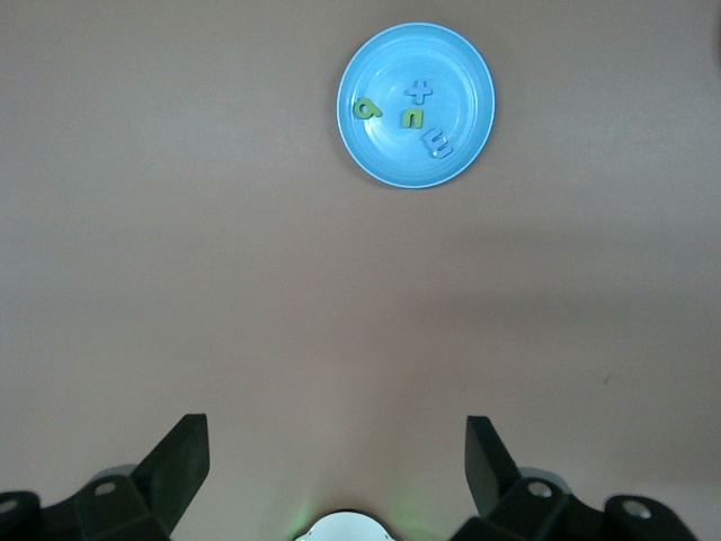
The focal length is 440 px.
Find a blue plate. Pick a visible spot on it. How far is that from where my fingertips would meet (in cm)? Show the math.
Where the fingertips would meet: pixel (336, 440), depth ≈ 16.4 cm
Blue plate: pixel (388, 154), depth ≈ 58.3 cm
Ahead = object depth - fingertip depth = 58.3 - 16.4 = 41.9 cm
Right of the fingertips ≈ 4.2 cm
Down from the fingertips ≈ -22.3 cm
Total distance = sqrt(ahead^2 + right^2 + down^2) = sqrt(41.9^2 + 4.2^2 + (-22.3)^2) = 47.7 cm
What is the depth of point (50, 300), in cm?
65.5
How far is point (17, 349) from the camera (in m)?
0.676
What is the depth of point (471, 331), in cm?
63.8
